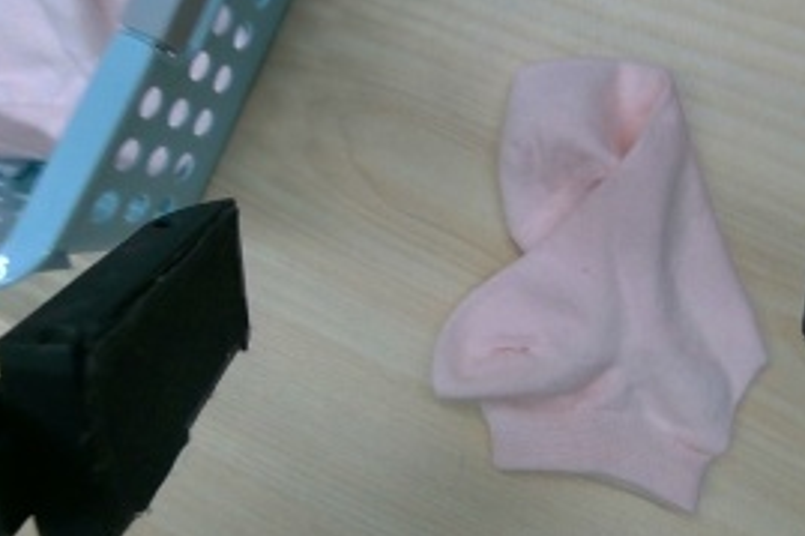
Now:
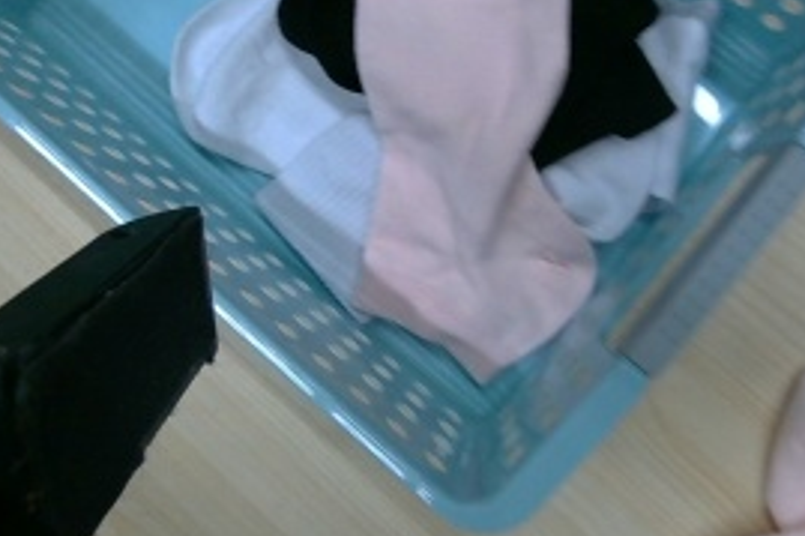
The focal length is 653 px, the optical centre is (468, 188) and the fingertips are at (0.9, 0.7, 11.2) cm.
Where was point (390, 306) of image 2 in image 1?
[26, 144]
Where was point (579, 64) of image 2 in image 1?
out of view
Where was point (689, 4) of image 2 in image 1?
out of view
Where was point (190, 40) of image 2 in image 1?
out of view
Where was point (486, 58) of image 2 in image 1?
out of view
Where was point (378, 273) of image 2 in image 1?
[2, 111]
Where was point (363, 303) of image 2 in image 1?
out of view
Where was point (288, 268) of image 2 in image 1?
out of view
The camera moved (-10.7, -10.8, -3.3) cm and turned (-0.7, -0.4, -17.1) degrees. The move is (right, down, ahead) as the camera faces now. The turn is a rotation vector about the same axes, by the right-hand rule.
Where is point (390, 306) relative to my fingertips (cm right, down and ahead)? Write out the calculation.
In image 1: (26, 144)
Lens distortion: small
Corrected for the turn = (26, 144) rotated by (0.7, 0.4, 17.1) degrees = (65, 9)
Disparity in x = 65 - 390 = -325 px
Pixels from centre = 65 - 468 = -403 px
Depth = (focal length · move right - pixels from centre · move ahead) / disparity = (653 · (-10.7) - (-403) · (-3.3)) / (-325) = (-6987.1 - 1329.9) / (-325) = -8317 / (-325) = 25.6 cm
Right of the camera = (x - centre x) · depth / focal length = (390 - 468) · 25.6 / 653 = -3.1 cm
Down from the camera = (y - centre y) · depth / focal length = (306 - 188) · 25.6 / 653 = 4.6 cm
From the fingertips = (right, down, depth) - fingertips = (-3.1, 4.6, 25.6) - (0.9, 0.7, 11.2) = (-4.0, 3.9, 14.4) cm
Is that point where the fingertips would close? no
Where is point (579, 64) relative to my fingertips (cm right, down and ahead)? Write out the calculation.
In image 1: out of view, so can't triangulate
Estimated depth ≈ 22.8 cm
Right of the camera = (x - centre x) · depth / focal length = (579 - 468) · 22.8 / 653 = 3.9 cm
Down from the camera = (y - centre y) · depth / focal length = (64 - 188) · 22.8 / 653 = -4.3 cm
From the fingertips = (right, down, depth) - fingertips = (3.9, -4.3, 22.8) - (0.9, 0.7, 11.2) = (3.0, -5.0, 11.6) cm
Is that point where the fingertips would close? no
